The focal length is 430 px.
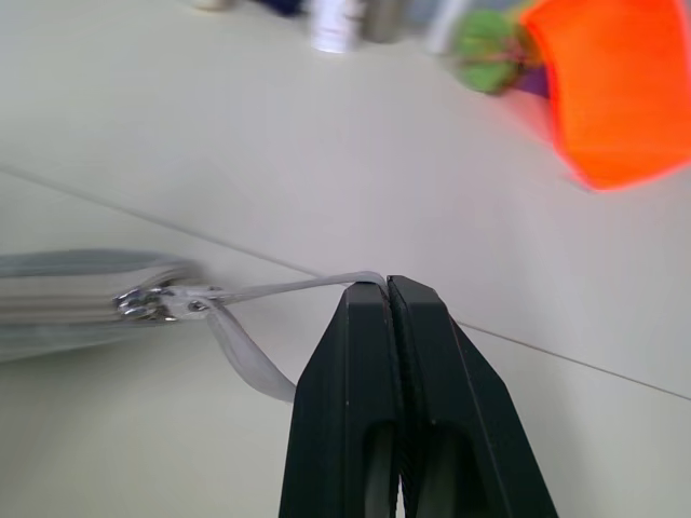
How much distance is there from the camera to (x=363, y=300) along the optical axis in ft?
0.26

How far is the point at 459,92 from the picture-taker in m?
0.46

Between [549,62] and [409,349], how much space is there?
1.454 feet

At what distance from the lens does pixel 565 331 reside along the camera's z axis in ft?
0.96

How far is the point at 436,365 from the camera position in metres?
0.07

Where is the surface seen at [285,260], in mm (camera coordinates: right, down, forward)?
(-36, 1, 281)

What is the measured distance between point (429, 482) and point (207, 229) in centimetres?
25.5

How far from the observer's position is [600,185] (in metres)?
0.41

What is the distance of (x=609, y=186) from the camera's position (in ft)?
1.34

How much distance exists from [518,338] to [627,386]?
7.6 cm

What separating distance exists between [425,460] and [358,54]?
19.11 inches

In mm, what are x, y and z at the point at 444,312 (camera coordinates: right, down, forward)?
(19, 10, 76)

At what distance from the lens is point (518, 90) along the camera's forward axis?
485mm

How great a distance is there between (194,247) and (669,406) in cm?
32.4

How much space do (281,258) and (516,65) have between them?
0.35m

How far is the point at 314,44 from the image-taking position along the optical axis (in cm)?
46.5

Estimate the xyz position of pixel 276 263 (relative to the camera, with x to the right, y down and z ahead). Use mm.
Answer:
(-41, 3, 276)

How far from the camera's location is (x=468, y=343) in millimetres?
72
